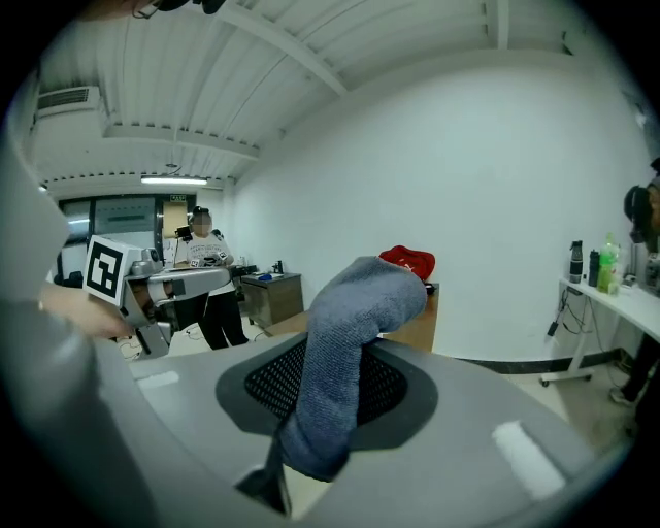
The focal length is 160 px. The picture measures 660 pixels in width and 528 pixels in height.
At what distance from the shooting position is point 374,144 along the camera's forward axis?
1.144 meters

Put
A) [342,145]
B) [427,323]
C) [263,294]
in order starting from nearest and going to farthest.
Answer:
[427,323] < [342,145] < [263,294]

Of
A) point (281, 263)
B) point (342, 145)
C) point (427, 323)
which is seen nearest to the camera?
point (427, 323)

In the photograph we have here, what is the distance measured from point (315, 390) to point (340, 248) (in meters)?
1.423

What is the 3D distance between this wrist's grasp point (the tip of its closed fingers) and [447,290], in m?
1.203

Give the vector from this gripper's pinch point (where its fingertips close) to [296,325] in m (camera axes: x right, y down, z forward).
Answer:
(-0.144, 0.232, 0.530)

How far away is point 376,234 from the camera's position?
125.1 cm

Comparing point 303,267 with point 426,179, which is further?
point 303,267

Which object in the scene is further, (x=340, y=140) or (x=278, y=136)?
(x=278, y=136)

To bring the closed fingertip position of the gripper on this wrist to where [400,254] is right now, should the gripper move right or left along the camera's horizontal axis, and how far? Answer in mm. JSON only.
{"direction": "right", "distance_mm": 481}

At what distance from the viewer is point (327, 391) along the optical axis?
8.1cm

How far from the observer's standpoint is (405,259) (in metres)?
0.978

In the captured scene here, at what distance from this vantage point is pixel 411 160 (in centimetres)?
99.1

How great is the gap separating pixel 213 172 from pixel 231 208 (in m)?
0.906

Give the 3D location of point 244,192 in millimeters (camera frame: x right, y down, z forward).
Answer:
(-1708, -1326, 2720)

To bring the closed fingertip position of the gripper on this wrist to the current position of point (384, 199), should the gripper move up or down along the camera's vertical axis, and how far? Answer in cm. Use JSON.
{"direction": "up", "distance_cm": 53.4}

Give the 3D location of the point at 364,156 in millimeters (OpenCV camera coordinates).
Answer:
(291, -910, 1217)

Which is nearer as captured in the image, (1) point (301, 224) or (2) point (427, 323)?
(2) point (427, 323)

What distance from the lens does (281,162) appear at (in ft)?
6.368

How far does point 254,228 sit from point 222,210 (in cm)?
155.7

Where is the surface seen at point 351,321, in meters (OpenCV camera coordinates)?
(0.011, 0.035, 0.086)

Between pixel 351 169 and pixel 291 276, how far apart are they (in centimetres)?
132.2

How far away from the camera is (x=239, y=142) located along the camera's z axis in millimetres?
1982

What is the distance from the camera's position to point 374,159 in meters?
1.168

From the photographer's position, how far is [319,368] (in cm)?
8.4

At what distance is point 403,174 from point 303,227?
3.839 feet

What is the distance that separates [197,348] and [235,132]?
2.980 metres
